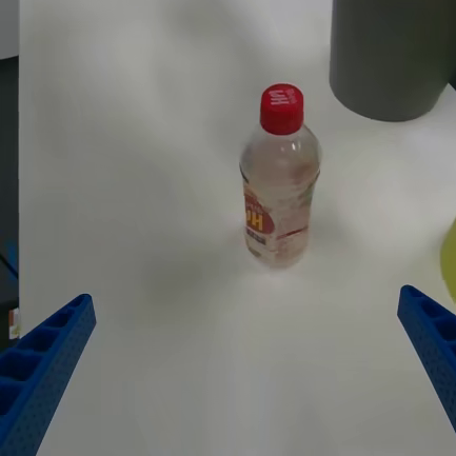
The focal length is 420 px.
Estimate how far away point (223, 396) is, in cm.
36.6
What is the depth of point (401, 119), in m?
0.552
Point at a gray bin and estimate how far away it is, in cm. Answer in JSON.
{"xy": [410, 0], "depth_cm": 40.1}
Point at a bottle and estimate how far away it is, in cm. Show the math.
Location: (280, 180)
Opposite edges: (239, 168), (316, 181)
Size in the image = √((316 - 239)² + (181 - 168)²) = 78 px
Physical size ≈ 6.2 cm
Distance = focal length × physical size / size in the image = 420 × 6.2 / 78 = 33.4 cm
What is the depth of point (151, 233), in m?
0.463
